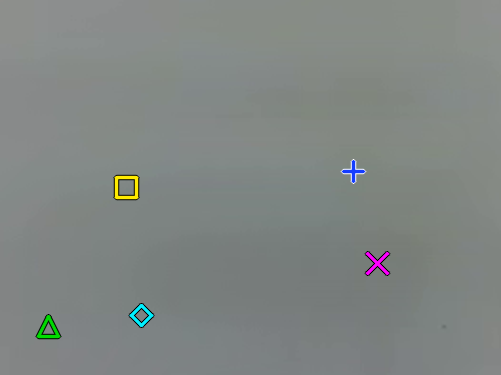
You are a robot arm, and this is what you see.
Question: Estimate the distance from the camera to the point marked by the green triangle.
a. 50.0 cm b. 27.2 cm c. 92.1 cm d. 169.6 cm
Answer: a. 50.0 cm

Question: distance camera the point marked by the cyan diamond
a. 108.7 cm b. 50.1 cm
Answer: b. 50.1 cm

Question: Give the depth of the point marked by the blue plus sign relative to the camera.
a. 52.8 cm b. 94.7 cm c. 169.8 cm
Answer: a. 52.8 cm

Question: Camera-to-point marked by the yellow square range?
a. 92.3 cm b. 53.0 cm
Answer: b. 53.0 cm

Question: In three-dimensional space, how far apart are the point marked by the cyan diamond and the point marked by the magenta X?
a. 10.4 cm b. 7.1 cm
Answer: a. 10.4 cm

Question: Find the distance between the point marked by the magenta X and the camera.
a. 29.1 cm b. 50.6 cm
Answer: b. 50.6 cm

